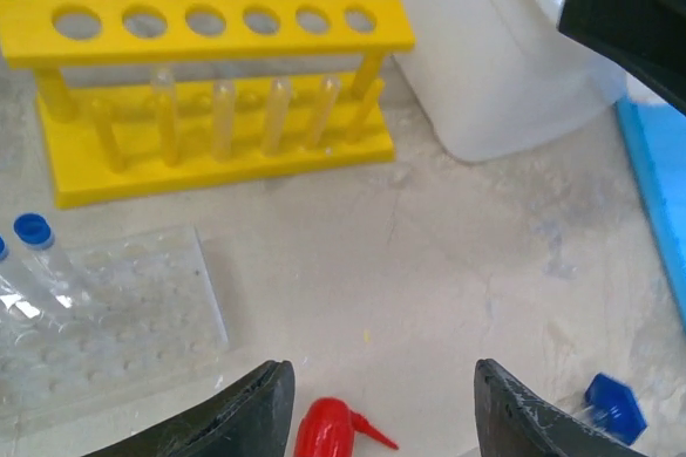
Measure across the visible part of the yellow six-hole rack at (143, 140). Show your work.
Actual size ≈ 20.7 cm
Opposite edges: (38, 103), (377, 103)
Apparent size = 377 - 38 = 339 px
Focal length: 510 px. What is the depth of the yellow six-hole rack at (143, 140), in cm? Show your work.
Depth = focal length * actual size / apparent size = 510 * 20.7 / 339 = 31.1 cm
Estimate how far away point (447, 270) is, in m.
0.400
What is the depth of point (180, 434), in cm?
8.8
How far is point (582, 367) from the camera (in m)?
0.419
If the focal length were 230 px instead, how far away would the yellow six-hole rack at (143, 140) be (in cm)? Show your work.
Depth = focal length * actual size / apparent size = 230 * 20.7 / 339 = 14.0 cm
